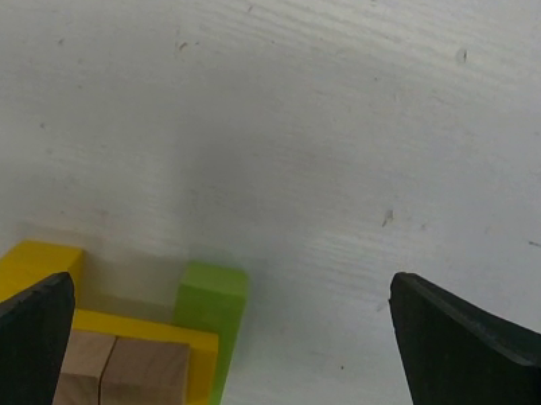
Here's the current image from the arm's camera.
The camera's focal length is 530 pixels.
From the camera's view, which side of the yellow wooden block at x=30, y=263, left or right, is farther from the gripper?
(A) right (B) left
(B)
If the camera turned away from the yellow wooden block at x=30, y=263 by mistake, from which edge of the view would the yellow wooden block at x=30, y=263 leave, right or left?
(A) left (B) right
(A)
